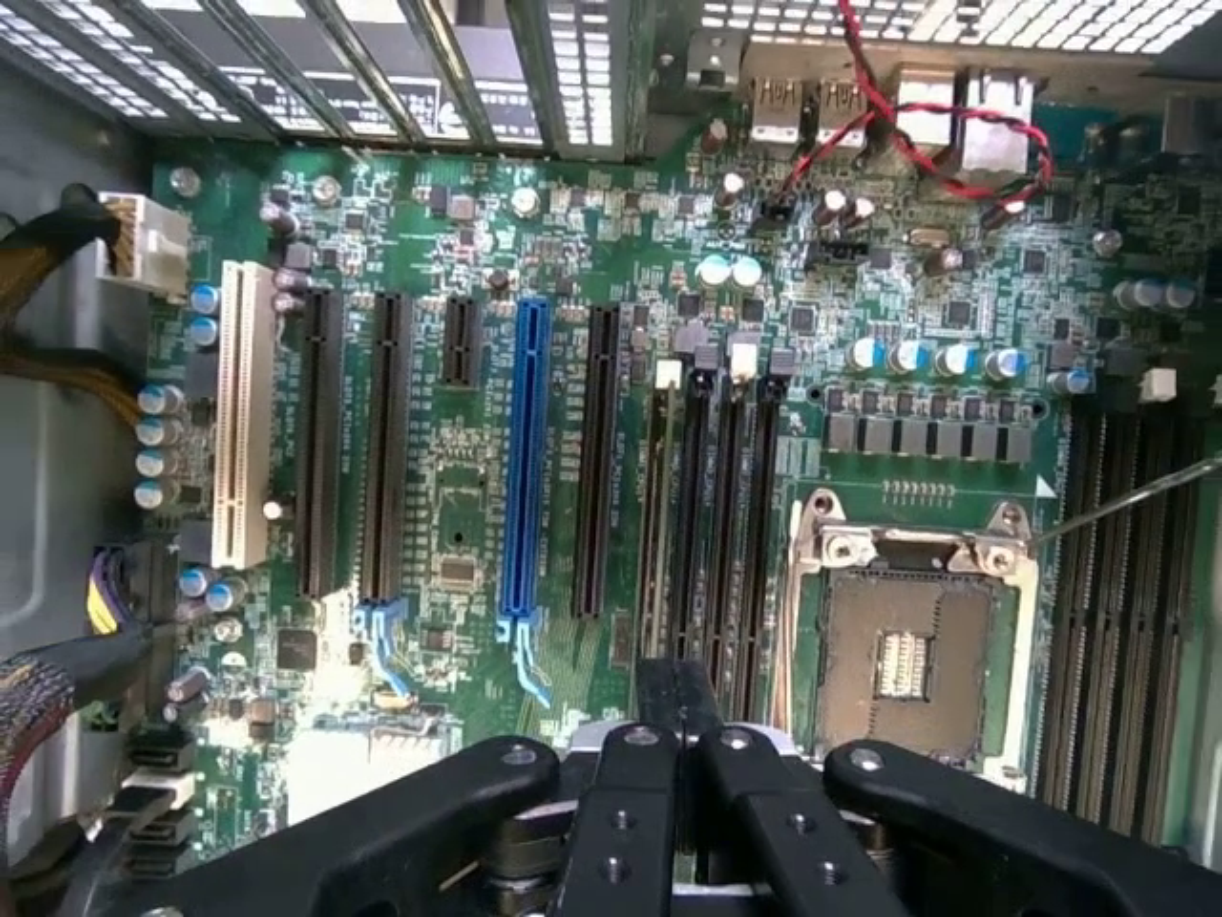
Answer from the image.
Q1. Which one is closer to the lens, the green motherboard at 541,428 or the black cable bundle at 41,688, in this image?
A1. black cable bundle

